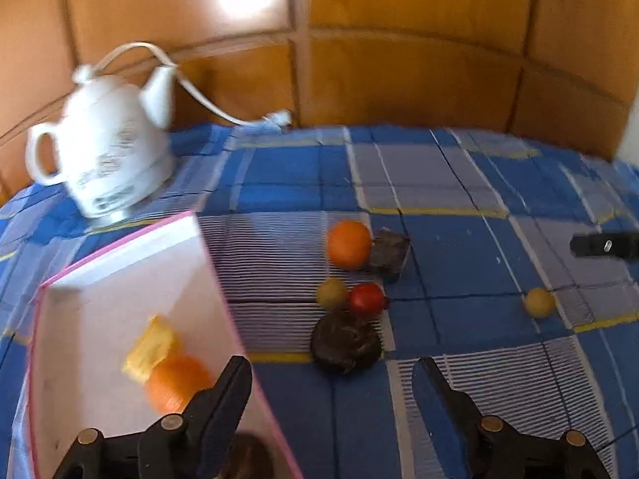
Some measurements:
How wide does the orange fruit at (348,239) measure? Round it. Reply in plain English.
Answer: The breadth of the orange fruit at (348,239) is about 3 centimeters.
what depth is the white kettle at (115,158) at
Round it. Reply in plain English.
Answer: The white kettle at (115,158) sits 25 centimeters from the camera.
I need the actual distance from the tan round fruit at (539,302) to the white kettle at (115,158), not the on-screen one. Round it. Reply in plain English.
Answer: The segment joining the tan round fruit at (539,302) and the white kettle at (115,158) has a length of 43 centimeters.
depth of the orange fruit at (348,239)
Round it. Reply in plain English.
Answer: From the look of it, the orange fruit at (348,239) is 23 centimeters from the camera.
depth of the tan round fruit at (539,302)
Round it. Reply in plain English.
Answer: From the look of it, the tan round fruit at (539,302) is 21 centimeters from the camera.
